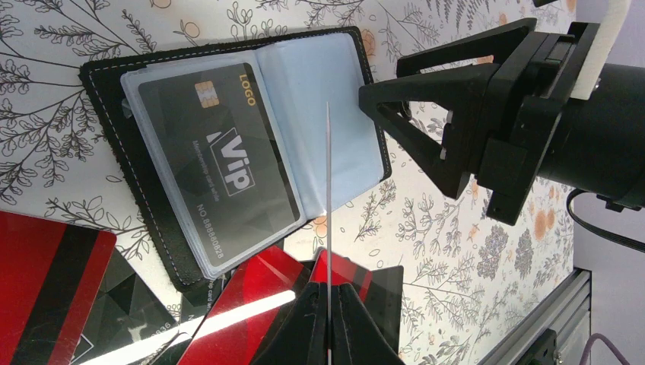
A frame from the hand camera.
> Is the right half of the image free of the black VIP card at (204, 104)?
yes
> Which vertical edge of the picture, right or left, is nearest to the black VIP card at (204, 104)?
left
